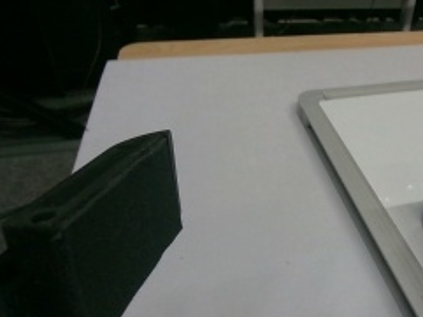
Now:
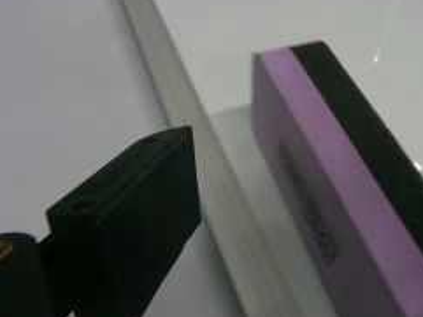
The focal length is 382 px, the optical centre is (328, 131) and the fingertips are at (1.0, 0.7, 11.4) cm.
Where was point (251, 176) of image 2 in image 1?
out of view
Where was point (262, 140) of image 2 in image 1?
out of view
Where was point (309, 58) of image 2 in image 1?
out of view
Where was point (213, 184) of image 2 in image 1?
[400, 261]
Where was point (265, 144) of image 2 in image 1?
out of view
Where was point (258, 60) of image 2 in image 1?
out of view
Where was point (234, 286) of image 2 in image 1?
out of view
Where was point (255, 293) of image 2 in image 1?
out of view
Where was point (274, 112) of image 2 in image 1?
out of view
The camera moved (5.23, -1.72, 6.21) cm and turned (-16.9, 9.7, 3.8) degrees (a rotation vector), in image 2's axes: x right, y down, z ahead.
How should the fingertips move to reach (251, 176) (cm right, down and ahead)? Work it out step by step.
In image 1: out of view, so can't triangulate
Depth ≈ 16.7 cm
Right of the camera = (x - centre x) · depth / focal length = (251 - 328) · 16.7 / 382 = -3.4 cm
Down from the camera = (y - centre y) · depth / focal length = (176 - 131) · 16.7 / 382 = 2.0 cm
Offset = (right, down, depth) - fingertips = (-3.4, 2.0, 16.7) - (1.0, 0.7, 11.4) = (-4.4, 1.3, 5.3) cm
Would closing now pinch that exact spot? no
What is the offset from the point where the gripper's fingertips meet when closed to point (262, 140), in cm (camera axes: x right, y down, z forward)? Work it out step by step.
In image 1: out of view, so can't triangulate
Depth ≈ 16.5 cm
Right of the camera = (x - centre x) · depth / focal length = (262 - 328) · 16.5 / 382 = -2.9 cm
Down from the camera = (y - centre y) · depth / focal length = (140 - 131) · 16.5 / 382 = 0.4 cm
Offset = (right, down, depth) - fingertips = (-2.9, 0.4, 16.5) - (1.0, 0.7, 11.4) = (-3.9, -0.3, 5.1) cm
Would closing now pinch that exact spot? no
